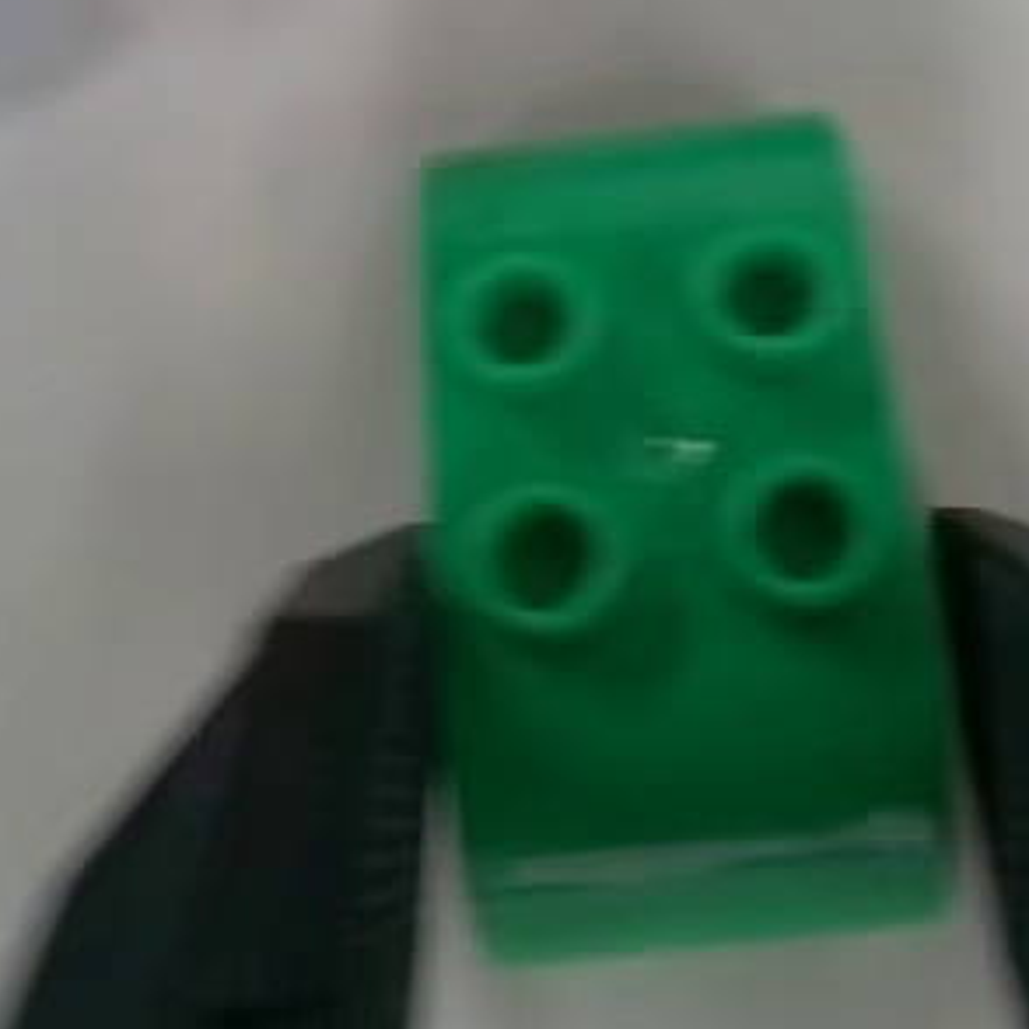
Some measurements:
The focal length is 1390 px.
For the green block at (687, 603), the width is 3.1 cm.
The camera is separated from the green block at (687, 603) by 8.5 cm.
